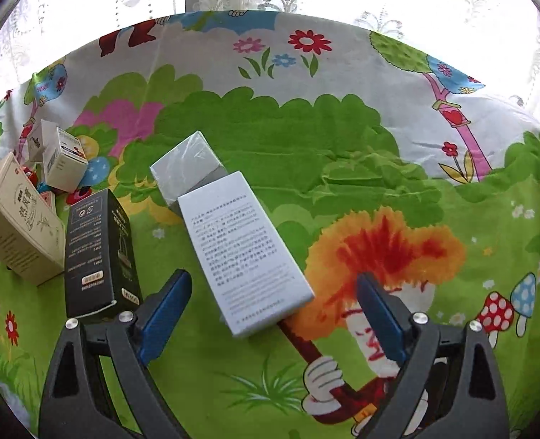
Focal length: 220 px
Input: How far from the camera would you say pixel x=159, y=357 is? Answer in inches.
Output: About 5.1 in.
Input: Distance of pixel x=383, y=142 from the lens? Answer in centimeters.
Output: Depth: 18.5 cm.
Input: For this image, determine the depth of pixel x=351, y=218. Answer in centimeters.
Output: That's 17.6 cm.
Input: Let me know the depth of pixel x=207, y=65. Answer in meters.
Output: It's 0.196 m away.
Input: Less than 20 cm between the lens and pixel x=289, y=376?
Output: Yes
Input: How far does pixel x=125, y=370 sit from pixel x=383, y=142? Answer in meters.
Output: I get 0.244 m.
